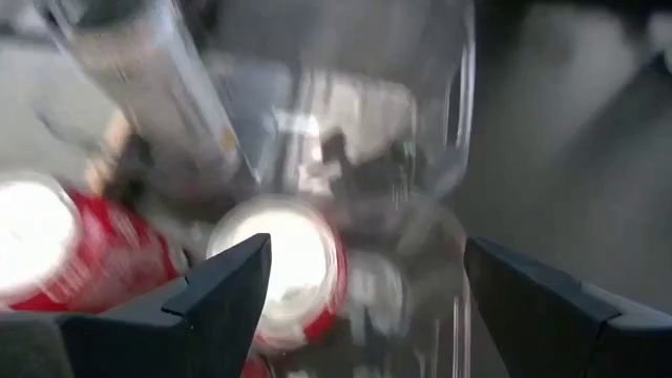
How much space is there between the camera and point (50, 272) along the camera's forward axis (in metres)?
0.143

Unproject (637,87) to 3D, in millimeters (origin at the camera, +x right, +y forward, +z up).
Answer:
(322, 362, 113)

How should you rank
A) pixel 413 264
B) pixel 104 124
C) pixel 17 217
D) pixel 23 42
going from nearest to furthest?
pixel 17 217, pixel 413 264, pixel 104 124, pixel 23 42

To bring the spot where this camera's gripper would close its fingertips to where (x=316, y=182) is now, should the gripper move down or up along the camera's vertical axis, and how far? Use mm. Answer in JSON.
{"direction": "up", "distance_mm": 28}

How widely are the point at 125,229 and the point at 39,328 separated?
0.550 ft

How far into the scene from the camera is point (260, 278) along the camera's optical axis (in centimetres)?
9.4

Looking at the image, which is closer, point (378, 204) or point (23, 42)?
point (378, 204)

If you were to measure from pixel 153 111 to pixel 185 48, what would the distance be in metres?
0.040

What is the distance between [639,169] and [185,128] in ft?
1.317

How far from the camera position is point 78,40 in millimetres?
156

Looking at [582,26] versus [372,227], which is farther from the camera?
[582,26]

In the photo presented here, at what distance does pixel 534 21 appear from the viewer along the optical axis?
0.397m

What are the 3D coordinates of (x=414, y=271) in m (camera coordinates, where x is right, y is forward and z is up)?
(0.062, 0.280, -0.065)

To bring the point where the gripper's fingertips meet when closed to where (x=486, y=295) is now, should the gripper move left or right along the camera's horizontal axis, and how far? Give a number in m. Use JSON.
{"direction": "right", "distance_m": 0.031}

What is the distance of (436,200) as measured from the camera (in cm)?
30.5

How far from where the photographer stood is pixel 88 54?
155 mm

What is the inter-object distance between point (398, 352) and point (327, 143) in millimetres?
188

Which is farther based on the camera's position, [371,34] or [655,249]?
[371,34]

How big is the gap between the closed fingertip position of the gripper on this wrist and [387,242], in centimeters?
18.3

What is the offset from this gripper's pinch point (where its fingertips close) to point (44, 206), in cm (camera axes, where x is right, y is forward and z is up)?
(-14.5, 4.4, 1.3)

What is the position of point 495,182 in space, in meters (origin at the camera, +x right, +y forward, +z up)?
(0.145, 0.314, 0.010)

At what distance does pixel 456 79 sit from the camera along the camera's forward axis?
1.180 ft

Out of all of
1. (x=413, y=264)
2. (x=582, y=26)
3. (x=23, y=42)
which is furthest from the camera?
(x=582, y=26)

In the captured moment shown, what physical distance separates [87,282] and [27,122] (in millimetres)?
269

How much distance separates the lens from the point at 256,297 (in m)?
0.091

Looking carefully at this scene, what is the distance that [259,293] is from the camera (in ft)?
0.306
